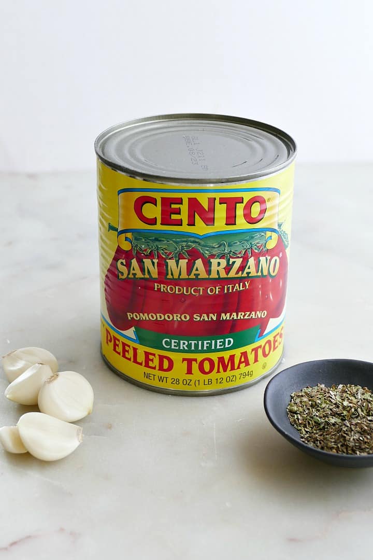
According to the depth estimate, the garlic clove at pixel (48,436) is 50 cm from the camera.
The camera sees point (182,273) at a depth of 52 cm.
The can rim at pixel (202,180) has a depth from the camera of 50 cm.
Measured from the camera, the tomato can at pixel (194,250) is 51 cm away.
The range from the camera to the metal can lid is 55 cm.
